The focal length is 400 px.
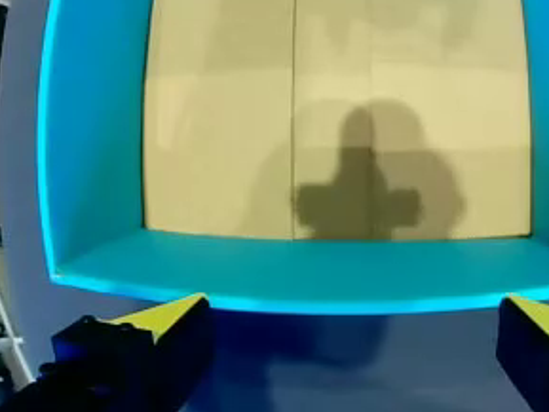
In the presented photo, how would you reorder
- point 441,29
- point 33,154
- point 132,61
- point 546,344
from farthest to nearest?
point 33,154 > point 132,61 > point 441,29 > point 546,344

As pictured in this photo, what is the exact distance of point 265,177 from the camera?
0.349 metres

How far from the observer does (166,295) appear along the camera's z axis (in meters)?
0.230

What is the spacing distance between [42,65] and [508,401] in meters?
0.510

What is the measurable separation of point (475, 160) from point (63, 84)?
0.335 m

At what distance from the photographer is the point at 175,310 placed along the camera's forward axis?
3.92 inches

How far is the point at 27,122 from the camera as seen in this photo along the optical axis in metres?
0.402

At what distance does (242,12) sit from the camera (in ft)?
1.091

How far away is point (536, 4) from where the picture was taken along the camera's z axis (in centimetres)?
25.5

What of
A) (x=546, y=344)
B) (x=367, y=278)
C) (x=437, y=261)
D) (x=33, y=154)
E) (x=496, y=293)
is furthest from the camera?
(x=33, y=154)

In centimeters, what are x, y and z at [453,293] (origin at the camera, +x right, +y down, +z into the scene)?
(9.7, 5.2, 20.6)

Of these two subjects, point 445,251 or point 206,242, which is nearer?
point 445,251

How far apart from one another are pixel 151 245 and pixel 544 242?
328mm

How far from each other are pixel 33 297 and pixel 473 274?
483 mm

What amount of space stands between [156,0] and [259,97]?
0.149 metres

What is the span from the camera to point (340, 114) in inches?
12.99

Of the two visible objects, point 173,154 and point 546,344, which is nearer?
point 546,344

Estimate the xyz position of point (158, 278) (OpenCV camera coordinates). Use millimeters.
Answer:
(-75, 47, 250)

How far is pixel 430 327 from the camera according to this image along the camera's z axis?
34.1 cm

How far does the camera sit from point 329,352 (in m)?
0.363

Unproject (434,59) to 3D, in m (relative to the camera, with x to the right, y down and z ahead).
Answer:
(0.134, -0.124, 0.307)

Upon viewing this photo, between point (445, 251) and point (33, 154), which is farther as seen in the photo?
point (33, 154)

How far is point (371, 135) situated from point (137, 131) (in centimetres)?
21.5
